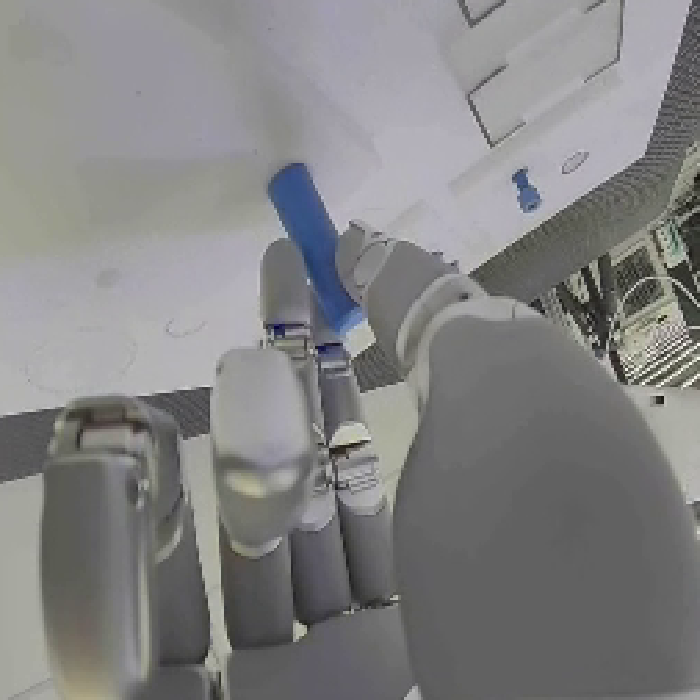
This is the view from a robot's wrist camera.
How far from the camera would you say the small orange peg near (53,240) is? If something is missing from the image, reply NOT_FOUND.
NOT_FOUND
Give the pixel coordinates of a blue peg. If something is missing from the image, reply NOT_FOUND.
(311,244)
